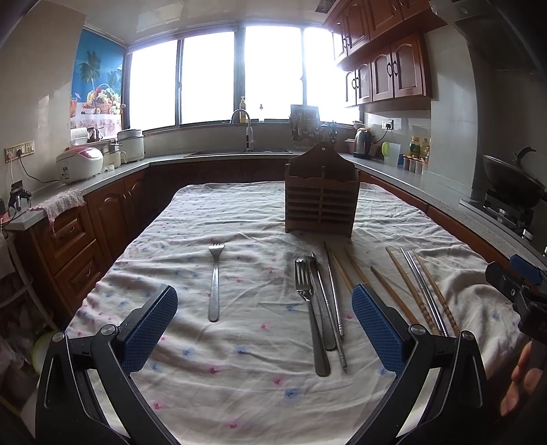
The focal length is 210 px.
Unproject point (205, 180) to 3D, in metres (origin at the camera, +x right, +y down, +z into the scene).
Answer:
(-0.417, -0.319, 1.468)

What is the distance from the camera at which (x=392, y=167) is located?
3.783 feet

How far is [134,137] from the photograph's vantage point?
1.498 metres

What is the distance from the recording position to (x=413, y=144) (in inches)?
43.68

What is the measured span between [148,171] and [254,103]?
120.2 cm

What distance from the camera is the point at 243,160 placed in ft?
4.641

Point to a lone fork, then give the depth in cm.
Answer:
(214, 281), 29.3 cm

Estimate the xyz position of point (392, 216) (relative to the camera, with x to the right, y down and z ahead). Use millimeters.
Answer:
(362, -24, 514)

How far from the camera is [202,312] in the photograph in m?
0.236

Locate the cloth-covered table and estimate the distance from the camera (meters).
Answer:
[239, 359], 0.178 meters

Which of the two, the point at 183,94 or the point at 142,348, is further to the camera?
the point at 183,94

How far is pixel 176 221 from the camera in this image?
49.0 cm

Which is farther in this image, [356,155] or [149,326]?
[356,155]

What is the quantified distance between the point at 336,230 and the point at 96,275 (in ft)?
3.658

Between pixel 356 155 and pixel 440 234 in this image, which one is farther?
pixel 356 155

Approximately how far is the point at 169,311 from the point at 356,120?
2.407 metres

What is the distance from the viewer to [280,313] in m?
0.238

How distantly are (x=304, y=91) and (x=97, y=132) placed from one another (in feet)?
6.698

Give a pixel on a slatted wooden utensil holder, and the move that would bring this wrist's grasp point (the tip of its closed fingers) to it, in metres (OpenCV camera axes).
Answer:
(322, 197), offset (0.115, -0.088, 0.265)

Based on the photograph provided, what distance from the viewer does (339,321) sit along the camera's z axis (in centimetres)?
22.0

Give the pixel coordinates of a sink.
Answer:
[239, 151]
